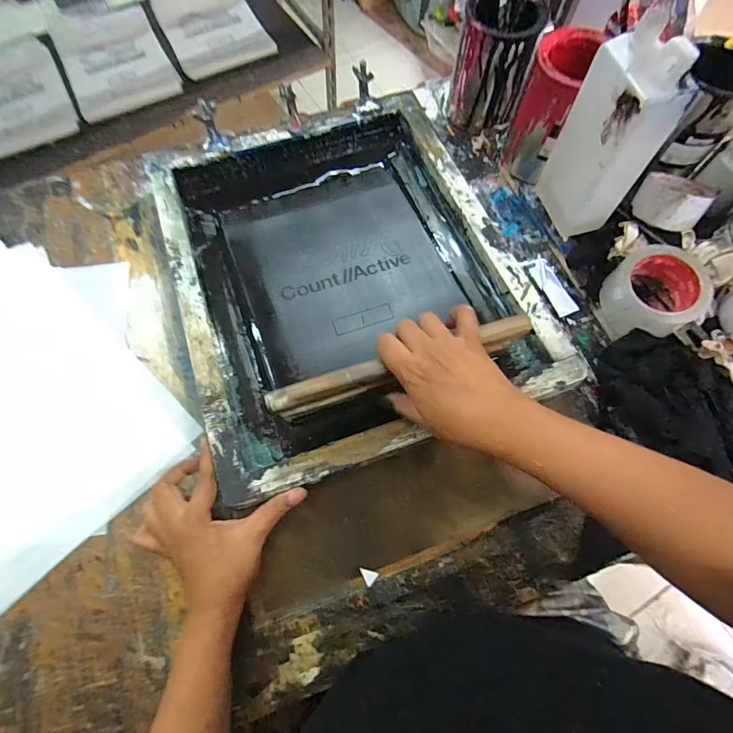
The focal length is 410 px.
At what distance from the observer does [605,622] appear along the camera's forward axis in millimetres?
458

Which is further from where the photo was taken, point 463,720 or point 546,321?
point 546,321

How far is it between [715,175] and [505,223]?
259mm

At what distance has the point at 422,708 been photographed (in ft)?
1.227

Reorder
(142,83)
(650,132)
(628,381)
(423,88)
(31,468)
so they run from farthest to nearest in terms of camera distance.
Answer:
(142,83) → (31,468) → (423,88) → (628,381) → (650,132)

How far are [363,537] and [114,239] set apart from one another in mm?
562

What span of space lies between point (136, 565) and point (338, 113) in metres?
0.667

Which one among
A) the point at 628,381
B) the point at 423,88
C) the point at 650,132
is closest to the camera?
the point at 650,132

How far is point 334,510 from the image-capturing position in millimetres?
606

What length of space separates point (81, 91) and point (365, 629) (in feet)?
5.200

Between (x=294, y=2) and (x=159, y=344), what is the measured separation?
1.279 metres

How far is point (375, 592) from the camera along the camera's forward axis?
41.9cm

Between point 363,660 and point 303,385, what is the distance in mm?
274

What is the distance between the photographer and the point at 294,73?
4.421 feet

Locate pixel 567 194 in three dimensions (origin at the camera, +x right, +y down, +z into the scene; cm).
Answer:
(25.9, -22.1, 52.4)

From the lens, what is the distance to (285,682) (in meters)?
0.390

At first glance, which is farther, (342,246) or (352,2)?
(352,2)

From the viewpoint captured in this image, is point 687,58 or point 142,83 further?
point 142,83

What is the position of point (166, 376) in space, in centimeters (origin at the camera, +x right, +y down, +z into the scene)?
(-25.0, 1.3, 50.7)

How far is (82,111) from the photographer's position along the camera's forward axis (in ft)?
3.859

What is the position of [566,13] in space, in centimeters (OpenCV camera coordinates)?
(83.0, -146.6, 168.6)

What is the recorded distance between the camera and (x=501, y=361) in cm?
49.5

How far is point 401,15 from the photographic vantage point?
216.2cm
